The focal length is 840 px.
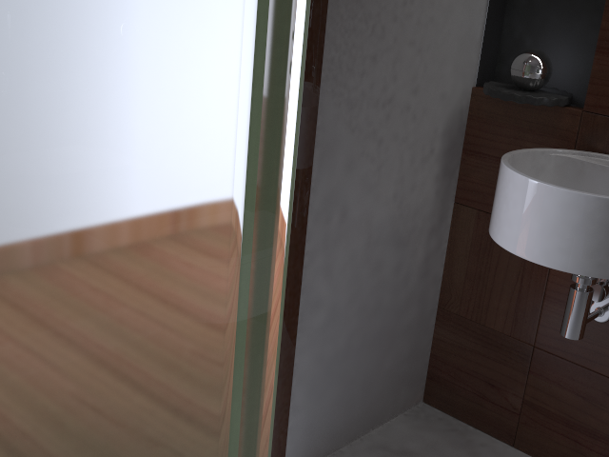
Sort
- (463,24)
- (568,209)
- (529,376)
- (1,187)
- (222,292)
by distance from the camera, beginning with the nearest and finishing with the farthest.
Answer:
(1,187)
(222,292)
(568,209)
(463,24)
(529,376)

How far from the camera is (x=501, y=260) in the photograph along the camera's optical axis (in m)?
2.25

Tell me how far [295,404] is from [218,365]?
143 centimetres

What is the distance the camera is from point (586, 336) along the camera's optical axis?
2.12m

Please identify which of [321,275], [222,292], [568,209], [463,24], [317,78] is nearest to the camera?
[222,292]

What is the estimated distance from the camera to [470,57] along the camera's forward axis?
7.14ft

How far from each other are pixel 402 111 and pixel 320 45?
14.2 inches

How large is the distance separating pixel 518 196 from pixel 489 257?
1.84 ft

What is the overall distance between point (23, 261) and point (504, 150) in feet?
6.04

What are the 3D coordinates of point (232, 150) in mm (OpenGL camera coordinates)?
(-51, 55, -598)

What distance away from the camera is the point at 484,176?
7.37 ft

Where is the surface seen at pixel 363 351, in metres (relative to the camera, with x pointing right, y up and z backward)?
(0.16, -0.32, -2.21)

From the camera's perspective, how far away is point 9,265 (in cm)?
49

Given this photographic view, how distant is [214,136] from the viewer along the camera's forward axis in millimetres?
581

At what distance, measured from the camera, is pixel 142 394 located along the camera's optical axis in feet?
1.97

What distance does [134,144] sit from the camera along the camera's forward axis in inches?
21.0

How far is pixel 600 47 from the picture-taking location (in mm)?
1971

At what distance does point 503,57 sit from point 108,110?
75.6 inches

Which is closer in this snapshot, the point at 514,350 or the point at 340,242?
the point at 340,242

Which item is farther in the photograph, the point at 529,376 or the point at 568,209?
the point at 529,376

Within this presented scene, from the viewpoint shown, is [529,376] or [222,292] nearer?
[222,292]

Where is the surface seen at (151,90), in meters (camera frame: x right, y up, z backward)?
(-0.10, 0.09, -0.53)

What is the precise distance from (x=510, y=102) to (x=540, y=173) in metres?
0.25
